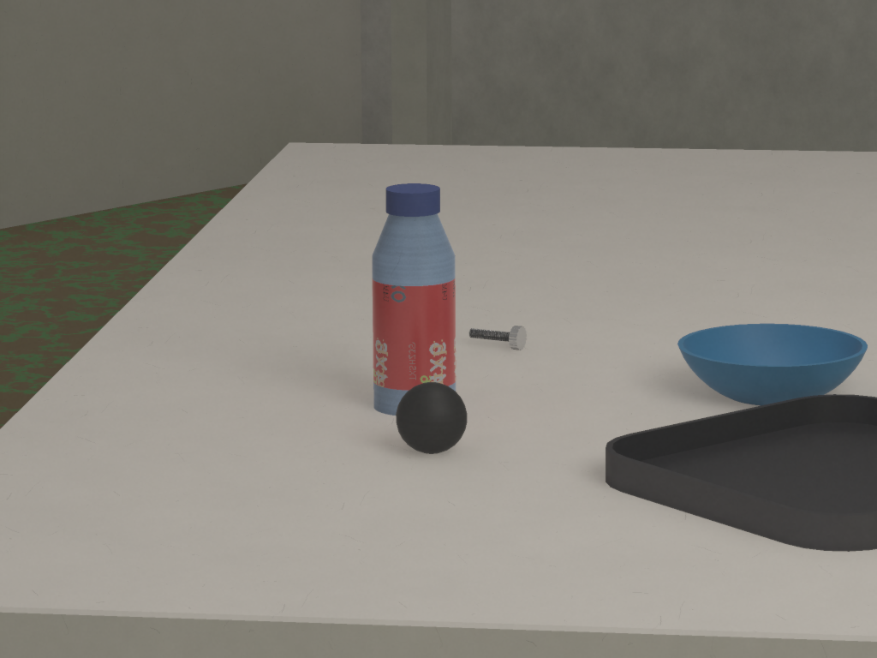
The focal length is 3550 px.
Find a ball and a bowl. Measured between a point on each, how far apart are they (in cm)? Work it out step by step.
Ball: pixel (431, 417), depth ≈ 186.2 cm
Bowl: pixel (772, 360), depth ≈ 203.7 cm
Offset across the image ≈ 19.7 cm
Depth offset = 203.7 - 186.2 = 17.5 cm
Total distance = √(offset across the image² + depth offset²) = √(19.7² + 17.5²) = 26.4 cm
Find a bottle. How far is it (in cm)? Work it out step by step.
Position in the image: (412, 297)
Opposite edges: (412, 183), (414, 385)
Span in the image = √((414 - 412)² + (385 - 183)²) = 202 px
True span ≈ 11.1 cm
Depth = focal length × true span / span in the image = 3550 × 11.1 / 202 = 195.1 cm
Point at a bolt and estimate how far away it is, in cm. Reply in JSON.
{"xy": [510, 337], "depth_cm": 211.0}
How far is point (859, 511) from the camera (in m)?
1.76
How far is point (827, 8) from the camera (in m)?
5.44
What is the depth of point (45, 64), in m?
5.68
